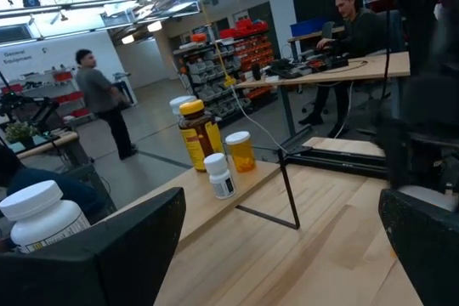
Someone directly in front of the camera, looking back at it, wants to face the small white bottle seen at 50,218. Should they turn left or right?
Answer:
right
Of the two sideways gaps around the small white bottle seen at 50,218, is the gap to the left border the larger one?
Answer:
no
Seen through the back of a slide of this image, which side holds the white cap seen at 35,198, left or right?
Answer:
right
